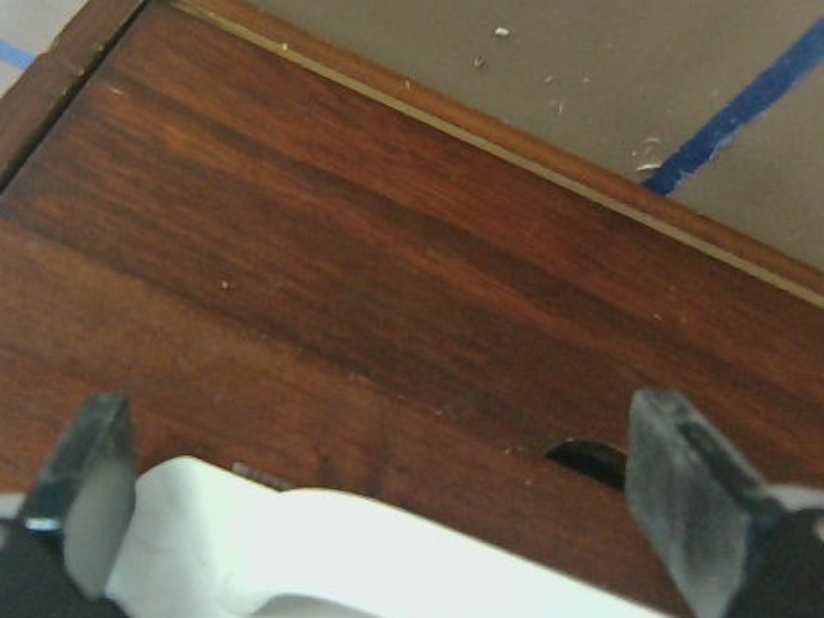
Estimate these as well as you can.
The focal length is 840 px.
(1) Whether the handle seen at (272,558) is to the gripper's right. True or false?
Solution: False
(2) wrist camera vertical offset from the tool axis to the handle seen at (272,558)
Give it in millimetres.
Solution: 18 mm down
